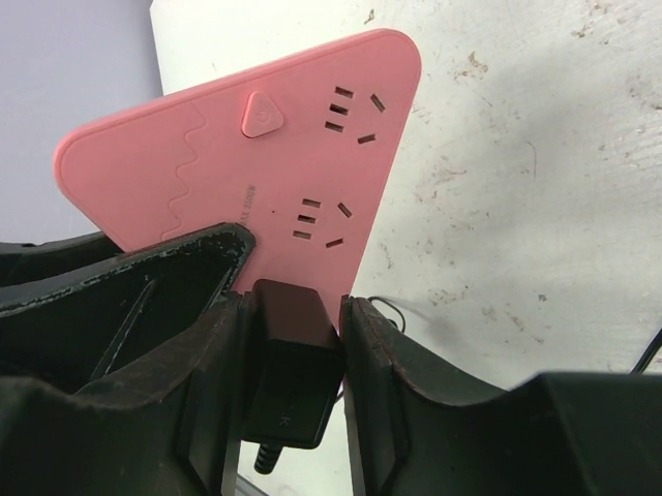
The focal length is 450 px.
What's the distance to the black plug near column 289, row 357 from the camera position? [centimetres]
12.3cm

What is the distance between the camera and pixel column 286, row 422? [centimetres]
12.9cm

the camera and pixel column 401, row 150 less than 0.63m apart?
yes

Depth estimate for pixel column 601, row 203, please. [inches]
8.1in

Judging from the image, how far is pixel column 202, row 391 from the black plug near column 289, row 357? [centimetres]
4.7cm

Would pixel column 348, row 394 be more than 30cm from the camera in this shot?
no

